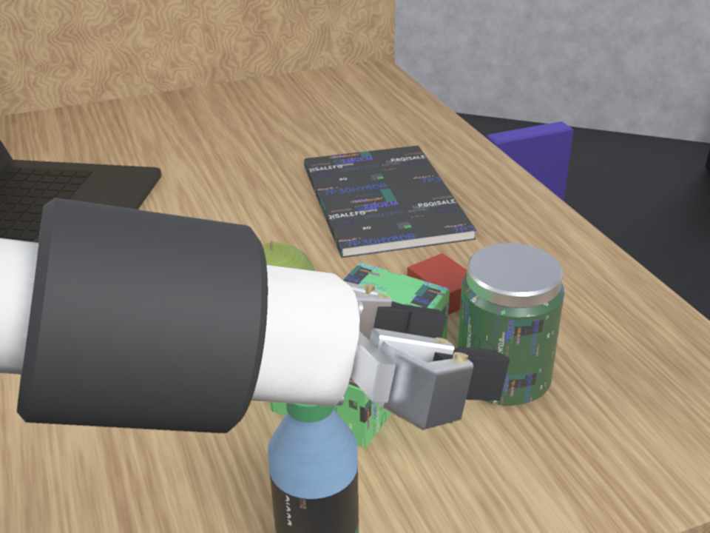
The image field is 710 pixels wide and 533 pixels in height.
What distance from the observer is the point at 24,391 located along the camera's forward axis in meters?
0.245

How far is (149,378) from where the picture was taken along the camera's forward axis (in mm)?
251

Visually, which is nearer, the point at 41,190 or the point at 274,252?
the point at 274,252

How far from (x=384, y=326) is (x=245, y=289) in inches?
3.51

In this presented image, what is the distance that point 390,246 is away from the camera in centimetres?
95.6

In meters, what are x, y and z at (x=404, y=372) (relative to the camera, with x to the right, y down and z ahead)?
(0.015, 0.032, 0.264)

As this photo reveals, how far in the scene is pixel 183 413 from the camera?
263 millimetres

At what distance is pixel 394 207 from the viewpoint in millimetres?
1014

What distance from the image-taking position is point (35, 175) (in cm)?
109.5

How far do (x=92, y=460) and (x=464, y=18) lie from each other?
273.6 centimetres

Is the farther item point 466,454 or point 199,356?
point 466,454

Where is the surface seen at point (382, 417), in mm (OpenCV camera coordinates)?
(23, 126, 722)

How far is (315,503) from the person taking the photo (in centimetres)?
54.2

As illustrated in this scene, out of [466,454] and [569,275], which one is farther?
[569,275]

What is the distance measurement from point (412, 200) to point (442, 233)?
0.081 metres

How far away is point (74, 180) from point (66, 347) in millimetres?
893

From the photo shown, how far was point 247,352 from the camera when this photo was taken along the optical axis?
0.847 feet

